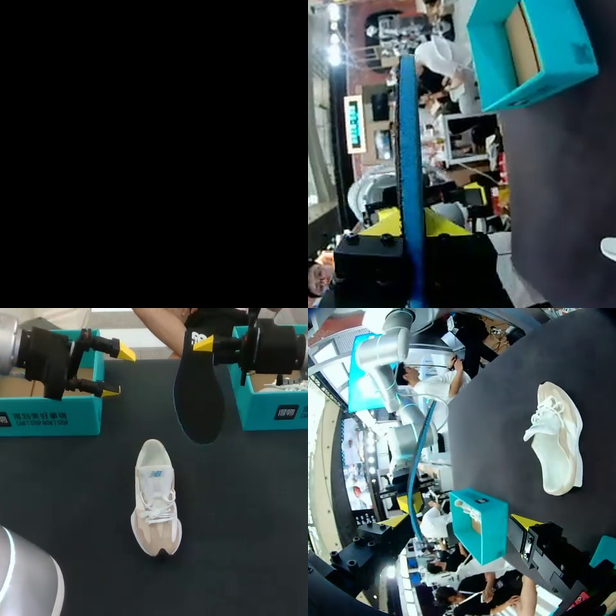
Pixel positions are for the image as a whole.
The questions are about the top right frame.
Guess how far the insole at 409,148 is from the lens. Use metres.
0.09 metres

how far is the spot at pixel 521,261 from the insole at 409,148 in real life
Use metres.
0.97 metres

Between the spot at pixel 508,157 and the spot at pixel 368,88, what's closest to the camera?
The spot at pixel 508,157

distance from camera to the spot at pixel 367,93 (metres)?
6.52 metres

